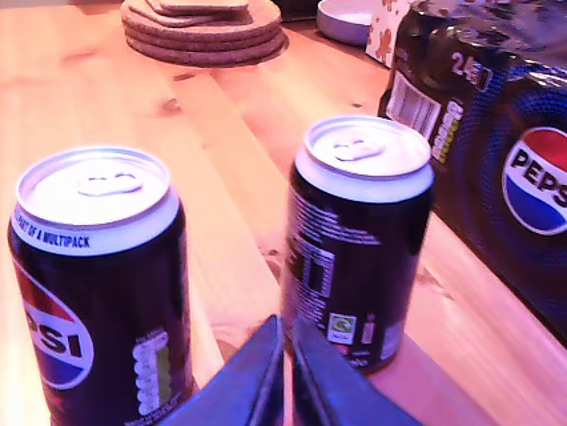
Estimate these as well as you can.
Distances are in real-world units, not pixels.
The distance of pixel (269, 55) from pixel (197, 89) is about 12.8 cm.
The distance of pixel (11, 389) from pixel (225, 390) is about 22.6 cm.
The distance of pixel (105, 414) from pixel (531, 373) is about 20.7 cm.
